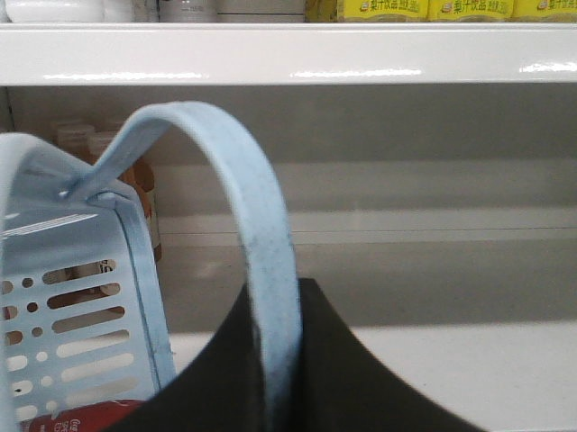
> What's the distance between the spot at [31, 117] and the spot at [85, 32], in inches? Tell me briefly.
The distance separating the spot at [31, 117] and the spot at [85, 32] is roughly 17.1 in.
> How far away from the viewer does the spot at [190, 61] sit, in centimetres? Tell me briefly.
The z-distance from the camera to the spot at [190, 61] is 23.3 cm.
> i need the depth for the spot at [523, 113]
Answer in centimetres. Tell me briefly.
Along the camera's viewing axis, the spot at [523, 113] is 61.1 cm out.
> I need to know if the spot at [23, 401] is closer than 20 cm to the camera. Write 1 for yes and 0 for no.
0
